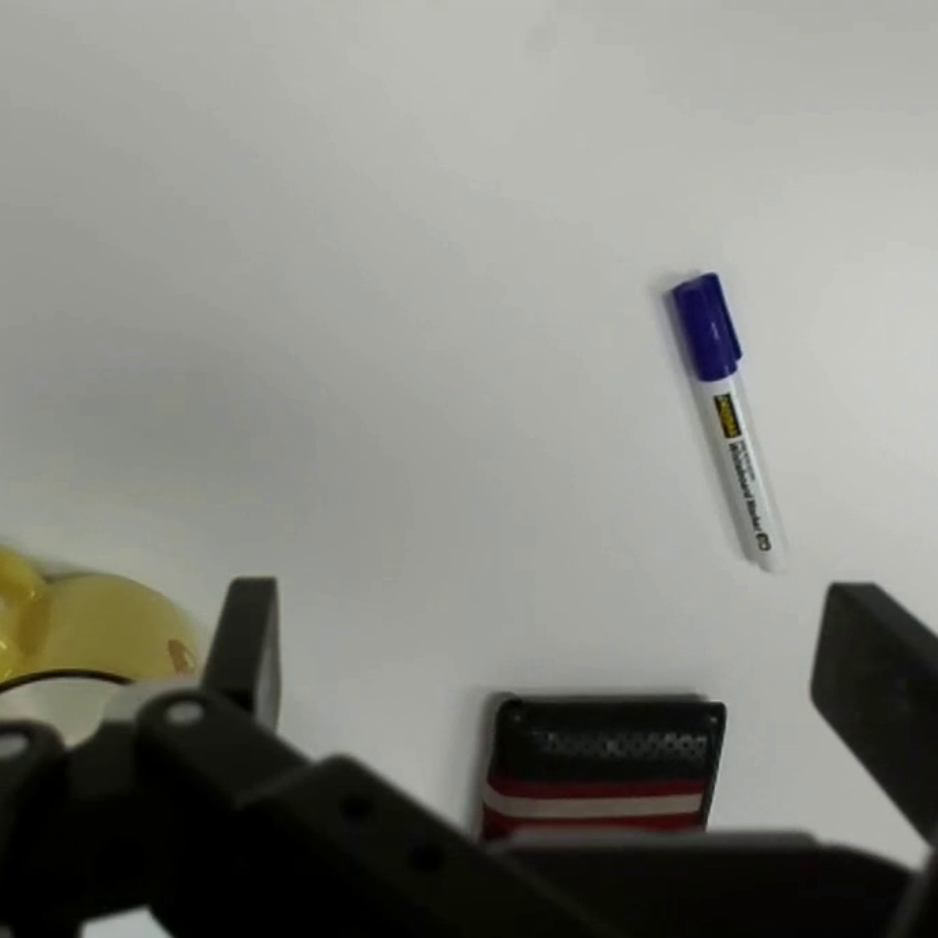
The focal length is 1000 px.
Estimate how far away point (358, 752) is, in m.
0.443
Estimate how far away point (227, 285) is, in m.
0.362
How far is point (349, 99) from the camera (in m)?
0.345
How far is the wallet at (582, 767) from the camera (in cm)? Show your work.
Physical span ≈ 10.8 cm
Edge pixels: (482, 767), (718, 767)
Span in pixels = 718 − 482 = 236 px
Distance from the camera = focal length × physical span ÷ span in pixels = 1000 × 10.8 ÷ 236 = 45.8 cm
